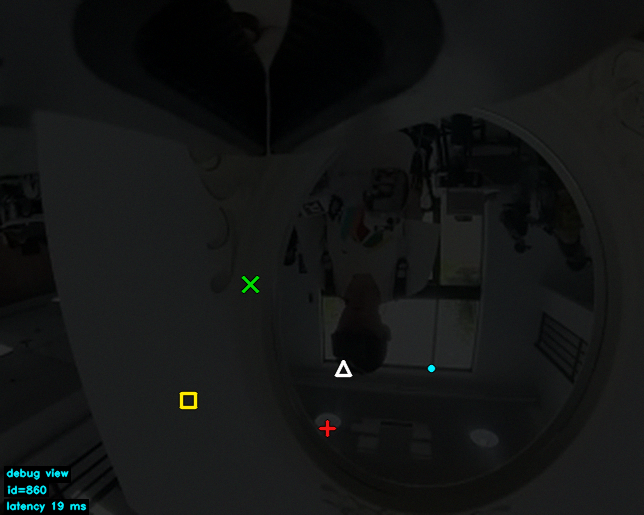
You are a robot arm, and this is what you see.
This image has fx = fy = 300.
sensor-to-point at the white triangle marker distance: 43.0 cm.
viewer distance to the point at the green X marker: 39.6 cm.
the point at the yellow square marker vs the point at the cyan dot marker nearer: The point at the cyan dot marker.
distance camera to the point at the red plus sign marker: 44.4 cm.
